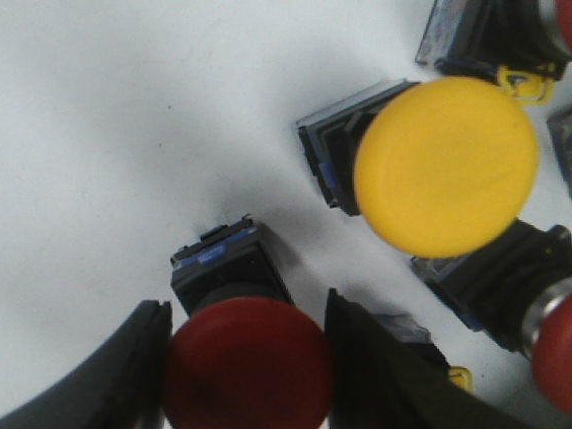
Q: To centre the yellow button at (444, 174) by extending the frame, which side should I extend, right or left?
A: right
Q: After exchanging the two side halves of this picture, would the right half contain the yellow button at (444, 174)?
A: no
